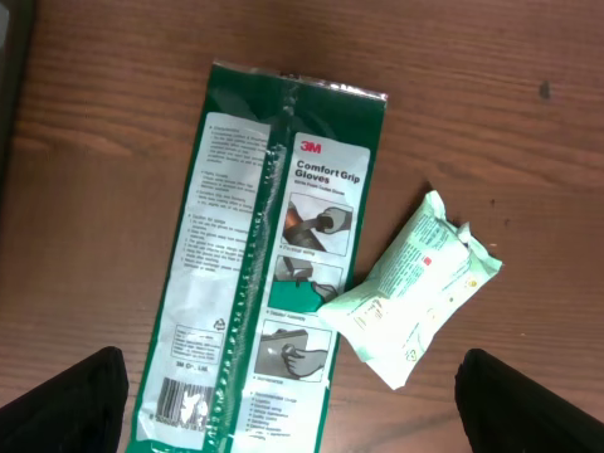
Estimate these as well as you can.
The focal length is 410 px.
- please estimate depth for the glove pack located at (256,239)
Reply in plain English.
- From the lens, the glove pack located at (256,239) is about 29.3 cm away.
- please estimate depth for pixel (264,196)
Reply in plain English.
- From the lens, pixel (264,196) is about 29.7 cm away.
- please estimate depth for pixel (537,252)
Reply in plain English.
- From the lens, pixel (537,252) is about 33.6 cm away.
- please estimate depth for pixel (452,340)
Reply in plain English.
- From the lens, pixel (452,340) is about 32.1 cm away.
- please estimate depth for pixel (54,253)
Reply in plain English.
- From the lens, pixel (54,253) is about 28.6 cm away.
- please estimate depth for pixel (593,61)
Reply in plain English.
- From the lens, pixel (593,61) is about 35.6 cm away.
